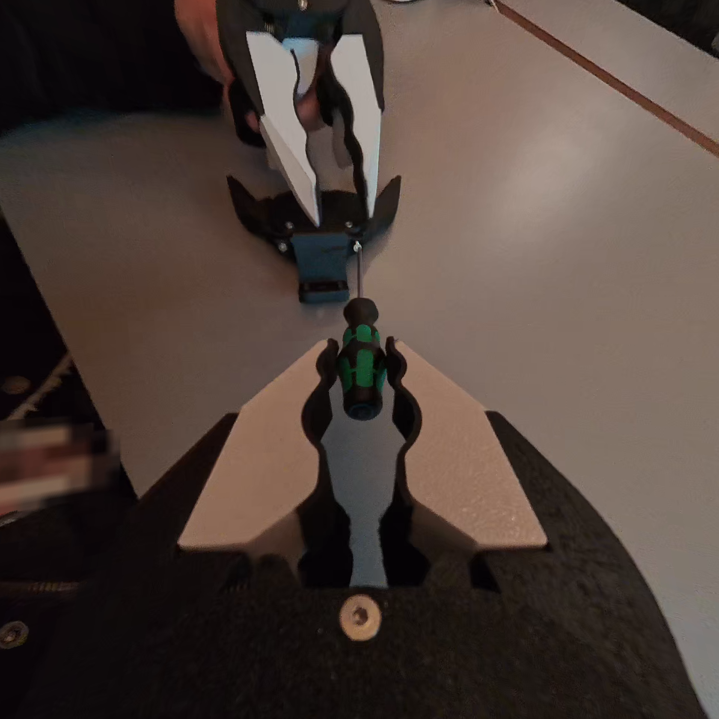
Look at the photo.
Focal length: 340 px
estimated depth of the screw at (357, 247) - 10 in.
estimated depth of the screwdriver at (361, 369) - 5 in.
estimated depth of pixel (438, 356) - 9 in.
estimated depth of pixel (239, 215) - 11 in.
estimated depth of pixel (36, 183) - 11 in.
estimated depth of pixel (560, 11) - 19 in.
